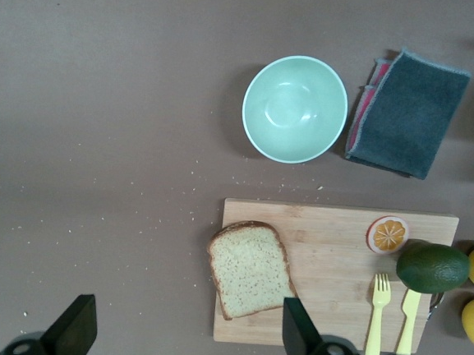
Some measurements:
**Question:** gripper has to go right for the slice seen at (248, 260)?
**Answer:** Yes

**Question:** Tell me how much farther the gripper must advance to line up with the slice seen at (248, 260). In centimeters, please. Digits only.
**Answer:** 27.0

